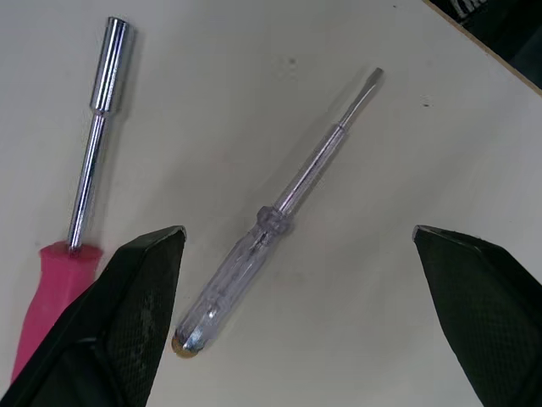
camera-to-spot at pixel x=233, y=312 distance (cm) = 14.3
the spot at pixel x=258, y=74 depth (cm) = 13.0
nearer of the spot at pixel x=141, y=58 and the spot at pixel x=478, y=391 = spot at pixel x=478, y=391
the spot at pixel x=327, y=105 observed depth (cm) = 13.1
the spot at pixel x=505, y=291 ↔ the spot at pixel x=233, y=312 distance (cm) = 10.4
